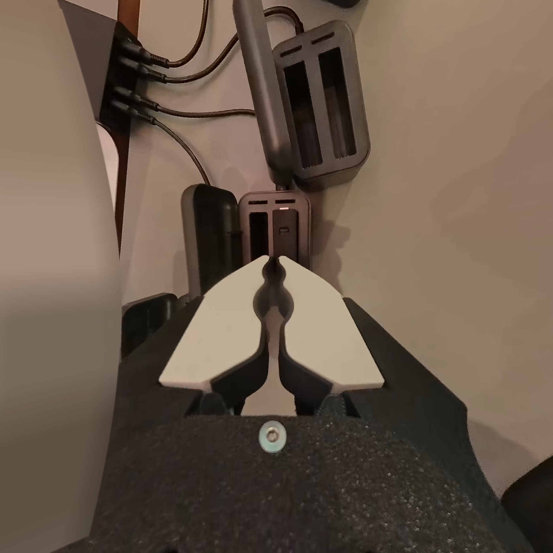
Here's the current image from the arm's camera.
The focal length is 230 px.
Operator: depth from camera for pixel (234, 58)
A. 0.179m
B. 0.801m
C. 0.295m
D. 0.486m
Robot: A
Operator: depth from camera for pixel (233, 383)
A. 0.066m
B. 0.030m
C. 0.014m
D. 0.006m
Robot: A
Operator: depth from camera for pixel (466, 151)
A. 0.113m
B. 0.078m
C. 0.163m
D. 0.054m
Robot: C
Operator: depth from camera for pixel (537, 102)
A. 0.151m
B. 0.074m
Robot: A
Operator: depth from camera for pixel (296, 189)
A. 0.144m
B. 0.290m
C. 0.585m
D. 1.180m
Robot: A
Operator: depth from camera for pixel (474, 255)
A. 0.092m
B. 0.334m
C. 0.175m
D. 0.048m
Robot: C
